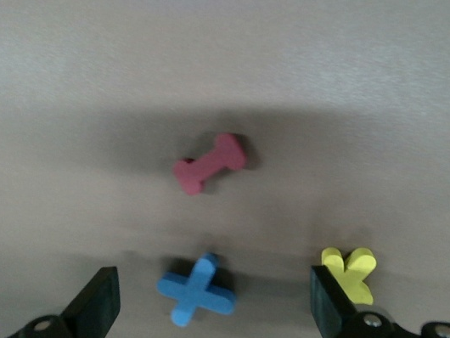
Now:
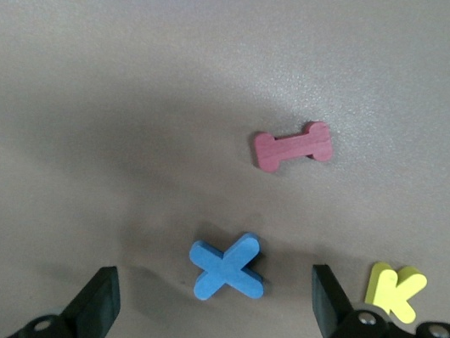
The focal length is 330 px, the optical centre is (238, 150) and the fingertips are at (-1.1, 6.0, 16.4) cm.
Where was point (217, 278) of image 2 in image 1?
[188, 304]
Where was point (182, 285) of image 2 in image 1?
[160, 318]
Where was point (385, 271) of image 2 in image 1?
[329, 256]
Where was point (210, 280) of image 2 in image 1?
[183, 307]
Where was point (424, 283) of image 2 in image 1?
[374, 263]
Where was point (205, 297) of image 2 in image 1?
[185, 323]
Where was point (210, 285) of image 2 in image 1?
[185, 312]
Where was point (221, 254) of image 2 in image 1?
[184, 281]
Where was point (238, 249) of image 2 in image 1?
[196, 273]
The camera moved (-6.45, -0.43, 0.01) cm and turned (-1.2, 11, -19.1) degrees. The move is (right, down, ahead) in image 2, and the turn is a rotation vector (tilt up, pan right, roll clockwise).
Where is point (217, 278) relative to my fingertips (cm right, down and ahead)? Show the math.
Same point in image 1: (188, 304)
Lens distortion: small
Without the rotation = (188, 304) rotated by (1.2, -11, 19.1) degrees = (72, 268)
Parallax in x = 72 - 217 = -145 px
Pixels from centre = 72 - 238 = -166 px
Depth = (focal length * move right - pixels from centre * move ahead) / parallax = (330 * (-6.45) - (-166) * 0.01) / (-145) = (-2128.5 - (-1.66)) / (-145) = -2126.84 / (-145) = 14.7 cm
Right of the camera = (x - centre x) * depth / focal length = (217 - 238) * 14.7 / 330 = -0.9 cm
Down from the camera = (y - centre y) * depth / focal length = (278 - 150) * 14.7 / 330 = 5.7 cm
From the fingertips = (right, down, depth) - fingertips = (-0.9, 5.7, 14.7) - (-1.1, 6.0, 16.4) = (0.2, -0.3, -1.7) cm
Would the fingertips close on that exact spot? yes
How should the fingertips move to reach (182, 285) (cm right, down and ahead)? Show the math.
Same point in image 1: (160, 318)
Lens distortion: small
Without the rotation = (160, 318) rotated by (1.2, -11, 19.1) degrees = (36, 275)
Parallax in x = 36 - 182 = -146 px
Pixels from centre = 36 - 238 = -202 px
Depth = (focal length * move right - pixels from centre * move ahead) / parallax = (330 * (-6.45) - (-202) * 0.01) / (-146) = (-2128.5 - (-2.02)) / (-146) = -2126.48 / (-146) = 14.6 cm
Right of the camera = (x - centre x) * depth / focal length = (182 - 238) * 14.6 / 330 = -2.5 cm
Down from the camera = (y - centre y) * depth / focal length = (285 - 150) * 14.6 / 330 = 6.0 cm
From the fingertips = (right, down, depth) - fingertips = (-2.5, 6.0, 14.6) - (-1.1, 6.0, 16.4) = (-1.4, 0.0, -1.8) cm
Would the fingertips close on that exact spot? yes
